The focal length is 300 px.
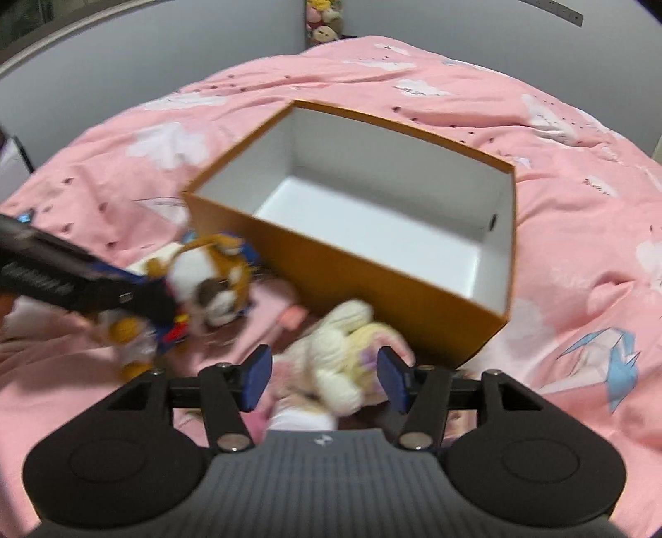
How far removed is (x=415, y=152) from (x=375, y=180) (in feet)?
0.255

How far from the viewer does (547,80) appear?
1.241 meters

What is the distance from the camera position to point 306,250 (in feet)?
0.779

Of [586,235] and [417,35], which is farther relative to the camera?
[417,35]

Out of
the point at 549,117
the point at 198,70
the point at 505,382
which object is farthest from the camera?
the point at 198,70

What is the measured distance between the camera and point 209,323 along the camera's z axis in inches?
7.92

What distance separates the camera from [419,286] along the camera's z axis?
0.210m

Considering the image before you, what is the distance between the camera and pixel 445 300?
0.207 metres

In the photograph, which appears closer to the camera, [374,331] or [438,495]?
[438,495]

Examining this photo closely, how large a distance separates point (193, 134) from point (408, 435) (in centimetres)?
48.1

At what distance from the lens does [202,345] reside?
0.725 feet

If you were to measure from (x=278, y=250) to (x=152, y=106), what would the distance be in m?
0.551

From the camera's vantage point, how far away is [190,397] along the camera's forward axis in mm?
81

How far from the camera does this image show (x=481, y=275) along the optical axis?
0.316 meters

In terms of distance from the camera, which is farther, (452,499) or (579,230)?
(579,230)

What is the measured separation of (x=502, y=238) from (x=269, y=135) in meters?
0.293

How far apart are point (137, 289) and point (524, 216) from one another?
0.410 metres

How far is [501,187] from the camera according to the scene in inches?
12.65

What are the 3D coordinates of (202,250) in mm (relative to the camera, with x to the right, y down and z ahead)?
(-80, -18, 192)

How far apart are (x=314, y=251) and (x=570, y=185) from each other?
0.422 meters

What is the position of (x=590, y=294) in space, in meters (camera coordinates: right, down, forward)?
(0.283, 0.018, 0.240)

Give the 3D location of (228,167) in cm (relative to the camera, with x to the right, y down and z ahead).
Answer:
(-10.4, -11.9, 30.8)

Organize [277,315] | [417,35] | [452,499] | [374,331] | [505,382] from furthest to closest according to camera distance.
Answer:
1. [417,35]
2. [277,315]
3. [374,331]
4. [505,382]
5. [452,499]
